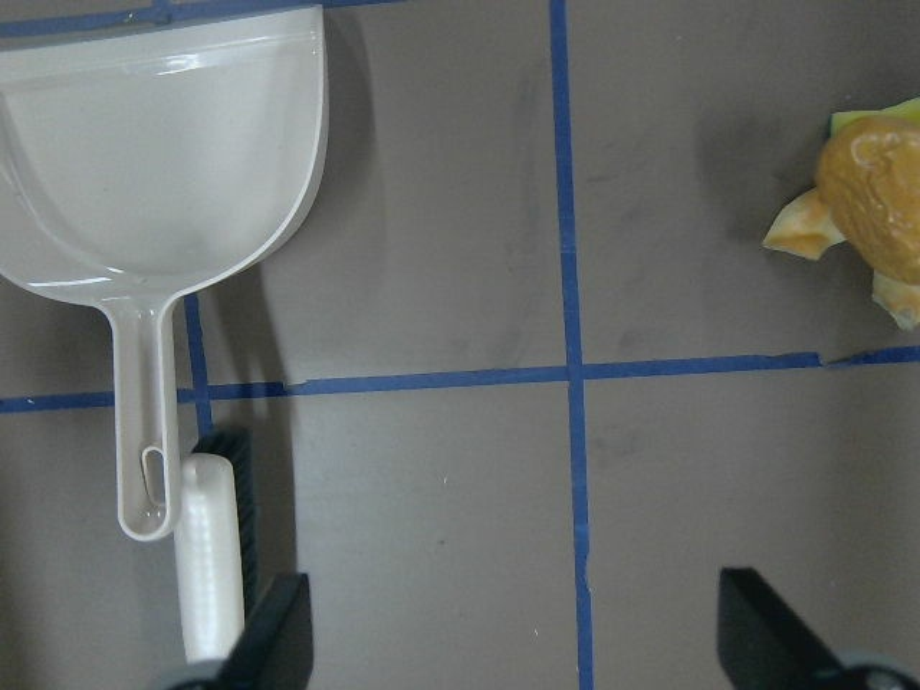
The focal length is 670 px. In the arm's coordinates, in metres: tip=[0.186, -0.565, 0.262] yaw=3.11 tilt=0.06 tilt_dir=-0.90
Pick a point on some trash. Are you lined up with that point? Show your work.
Trash: pixel (870, 201)
Where the gripper would land: (502, 412)
Gap right in the picture ≈ 0.188 m
Gap up in the picture ≈ 0.116 m
Picture right, in the arm's axes = (cos(yaw), sin(yaw)) = (cos(3.11), sin(3.11)) = (-1.000, 0.032)
Picture up, in the arm's axes = (-sin(yaw), cos(yaw)) = (-0.032, -1.000)
Move = gap right × picture right + gap up × picture up = 0.188 × (-1.000, 0.032) + 0.116 × (-0.032, -1.000) = (-0.192, -0.110) m
Target = tip + move = (0.186, -0.565) + (-0.192, -0.110) = (-0.006, -0.675) m
Distance to move = √((-0.192)² + (-0.110)²) = 0.221 m
Lined up (within 0.02 m)? 0.221 ≥ 0.02, so no
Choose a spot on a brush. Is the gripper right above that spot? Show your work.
Brush: pixel (217, 562)
Where the gripper would land: (502, 412)
Gap right in the picture ≈ -0.167 m
Gap up in the picture ≈ -0.075 m
Picture right, in the arm's axes = (cos(yaw), sin(yaw)) = (cos(3.11), sin(3.11)) = (-1.000, 0.032)
Picture up, in the arm's axes = (-sin(yaw), cos(yaw)) = (-0.032, -1.000)
Move = gap right × picture right + gap up × picture up = -0.167 × (-1.000, 0.032) + (-0.075) × (-0.032, -1.000) = (0.169, 0.070) m
Target = tip + move = (0.186, -0.565) + (0.169, 0.070) = (0.355, -0.495) m
Distance to move = √(0.169² + 0.070²) = 0.183 m
Lined up (within 0.02 m)? 0.183 ≥ 0.02, so no
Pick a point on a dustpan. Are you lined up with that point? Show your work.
Dustpan: pixel (160, 160)
Where the gripper would land: (502, 412)
Gap right in the picture ≈ -0.210 m
Gap up in the picture ≈ 0.165 m
Picture right, in the arm's axes = (cos(yaw), sin(yaw)) = (cos(3.11), sin(3.11)) = (-1.000, 0.032)
Picture up, in the arm's axes = (-sin(yaw), cos(yaw)) = (-0.032, -1.000)
Move = gap right × picture right + gap up × picture up = -0.210 × (-1.000, 0.032) + 0.165 × (-0.032, -1.000) = (0.205, -0.172) m
Target = tip + move = (0.186, -0.565) + (0.205, -0.172) = (0.391, -0.737) m
Distance to move = √(0.205² + (-0.172)²) = 0.268 m
Lined up (within 0.02 m)? 0.268 ≥ 0.02, so no
